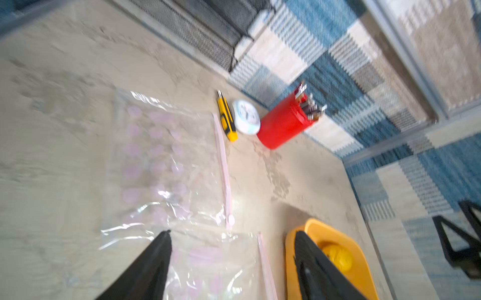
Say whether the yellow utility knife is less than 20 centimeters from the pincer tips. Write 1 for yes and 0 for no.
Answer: 0
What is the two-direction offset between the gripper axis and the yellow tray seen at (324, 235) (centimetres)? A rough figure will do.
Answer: 23 centimeters right, 28 centimeters down
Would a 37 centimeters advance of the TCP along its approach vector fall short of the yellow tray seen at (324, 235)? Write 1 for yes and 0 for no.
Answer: 0
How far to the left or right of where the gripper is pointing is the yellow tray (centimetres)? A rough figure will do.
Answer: 23 centimeters right
